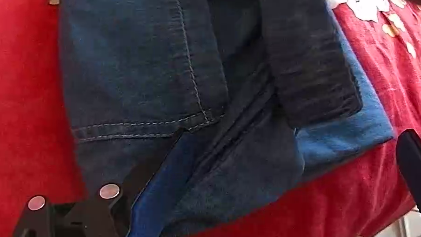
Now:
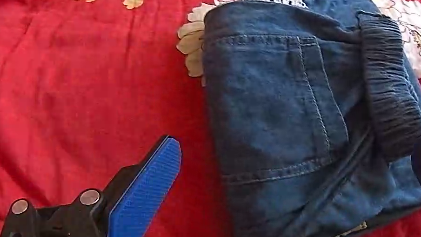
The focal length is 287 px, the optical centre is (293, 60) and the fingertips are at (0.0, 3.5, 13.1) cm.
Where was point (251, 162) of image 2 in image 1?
[98, 112]
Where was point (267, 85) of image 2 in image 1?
[124, 7]
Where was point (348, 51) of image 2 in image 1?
out of view
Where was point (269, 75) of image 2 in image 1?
out of view
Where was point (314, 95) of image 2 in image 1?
[184, 21]
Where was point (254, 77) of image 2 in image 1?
out of view
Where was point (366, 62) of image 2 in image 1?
out of view
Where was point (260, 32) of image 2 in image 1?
out of view
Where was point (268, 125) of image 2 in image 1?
[120, 61]
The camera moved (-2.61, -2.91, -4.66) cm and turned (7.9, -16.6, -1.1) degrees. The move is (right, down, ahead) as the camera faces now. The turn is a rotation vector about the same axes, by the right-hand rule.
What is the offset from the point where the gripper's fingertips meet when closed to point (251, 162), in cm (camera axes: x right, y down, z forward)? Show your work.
Match in image 1: (98, 112)
Lens distortion: too large to triangulate
Estimated depth ≈ 15.8 cm
Right of the camera ≈ -2.4 cm
Down from the camera ≈ 5.9 cm
Offset = (right, down, depth) − fingertips = (-2.4, 5.9, 15.8) − (0.0, 3.5, 13.1) = (-2.4, 2.4, 2.7) cm
If I closed now, would that point be between the fingertips? no
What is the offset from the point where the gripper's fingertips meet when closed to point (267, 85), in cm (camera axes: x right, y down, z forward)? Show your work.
Match in image 1: (124, 7)
Lens distortion: too large to triangulate
Estimated depth ≈ 18.4 cm
Right of the camera = (x − centre x) × depth / focal length = (267 − 293) × 18.4 / 287 = -1.7 cm
Down from the camera = (y − centre y) × depth / focal length = (85 − 60) × 18.4 / 287 = 1.6 cm
Offset = (right, down, depth) − fingertips = (-1.7, 1.6, 18.4) − (0.0, 3.5, 13.1) = (-1.7, -1.9, 5.3) cm
If I closed now, would that point be between the fingertips? no
